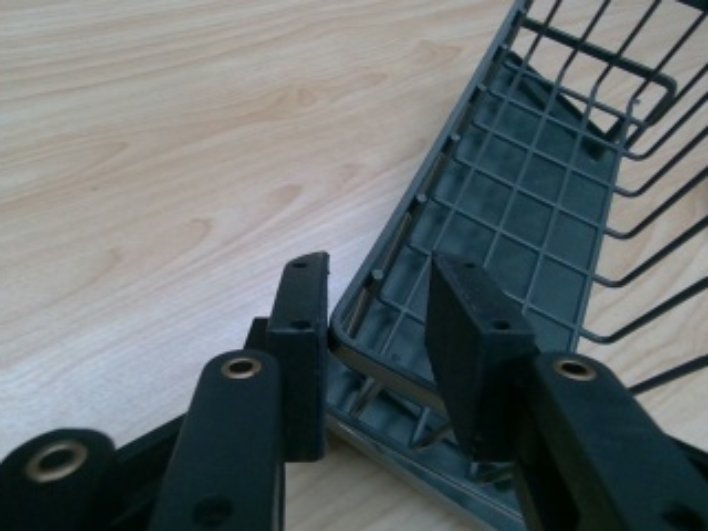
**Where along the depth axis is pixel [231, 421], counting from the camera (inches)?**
2.4 in

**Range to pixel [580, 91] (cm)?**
33.6 cm

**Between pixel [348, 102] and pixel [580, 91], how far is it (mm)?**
167 mm

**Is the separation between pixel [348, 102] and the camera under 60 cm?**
Yes

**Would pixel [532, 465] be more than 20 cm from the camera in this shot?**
No

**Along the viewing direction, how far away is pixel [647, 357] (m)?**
0.235 m

